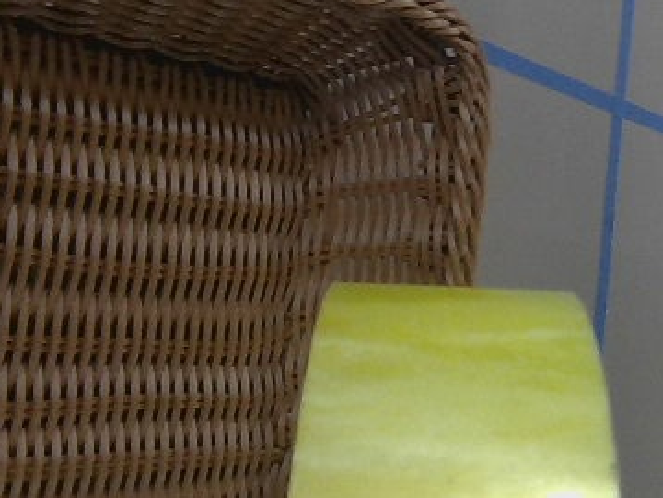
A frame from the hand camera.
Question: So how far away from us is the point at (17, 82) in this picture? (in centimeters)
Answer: 25.4 cm

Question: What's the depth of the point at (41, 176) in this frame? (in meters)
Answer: 0.259 m

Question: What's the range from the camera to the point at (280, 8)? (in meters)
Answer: 0.262 m

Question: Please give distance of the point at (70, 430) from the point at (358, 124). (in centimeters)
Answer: 14.1 cm

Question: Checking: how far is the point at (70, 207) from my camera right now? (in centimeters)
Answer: 26.6 cm

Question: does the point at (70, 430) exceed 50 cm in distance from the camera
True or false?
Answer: false

